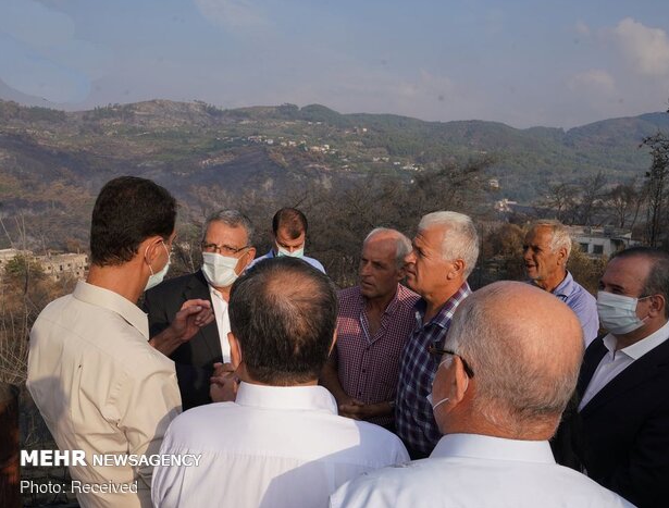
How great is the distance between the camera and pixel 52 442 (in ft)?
14.6

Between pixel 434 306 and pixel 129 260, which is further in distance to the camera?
pixel 434 306

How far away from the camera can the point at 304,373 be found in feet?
5.65

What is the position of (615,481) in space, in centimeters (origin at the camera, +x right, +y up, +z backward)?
(130, -105, -257)

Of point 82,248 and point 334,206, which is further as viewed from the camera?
point 334,206

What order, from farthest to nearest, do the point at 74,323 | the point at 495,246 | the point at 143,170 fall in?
the point at 143,170
the point at 495,246
the point at 74,323

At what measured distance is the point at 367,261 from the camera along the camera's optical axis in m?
3.65

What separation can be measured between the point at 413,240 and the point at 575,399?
1.56 m

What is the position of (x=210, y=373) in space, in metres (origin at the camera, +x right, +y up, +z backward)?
(-0.63, -0.61, -2.81)

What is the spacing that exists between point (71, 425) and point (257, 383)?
77cm

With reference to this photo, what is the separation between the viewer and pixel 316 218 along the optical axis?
23938 mm

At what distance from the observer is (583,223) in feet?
183

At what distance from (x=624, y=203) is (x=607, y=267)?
2287 inches

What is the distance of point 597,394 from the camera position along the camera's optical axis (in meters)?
2.84

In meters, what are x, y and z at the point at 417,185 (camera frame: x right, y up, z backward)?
(4.85, 4.02, -32.56)

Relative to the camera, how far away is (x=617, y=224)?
179 feet

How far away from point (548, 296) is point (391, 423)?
2.03 m

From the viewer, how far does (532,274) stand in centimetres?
483

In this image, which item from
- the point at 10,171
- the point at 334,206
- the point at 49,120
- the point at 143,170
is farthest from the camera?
the point at 49,120

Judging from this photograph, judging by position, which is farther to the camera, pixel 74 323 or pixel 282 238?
pixel 282 238

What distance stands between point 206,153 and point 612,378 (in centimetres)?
6424

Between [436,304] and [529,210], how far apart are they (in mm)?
71093

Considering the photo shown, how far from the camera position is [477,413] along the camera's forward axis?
143 centimetres
